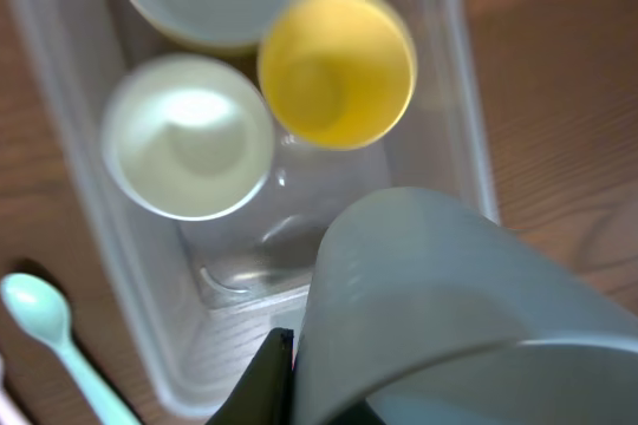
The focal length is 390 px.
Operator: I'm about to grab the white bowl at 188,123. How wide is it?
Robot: About 0.076m
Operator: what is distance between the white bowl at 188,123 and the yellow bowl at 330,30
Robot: About 0.092m
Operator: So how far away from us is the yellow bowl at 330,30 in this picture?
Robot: About 0.204m
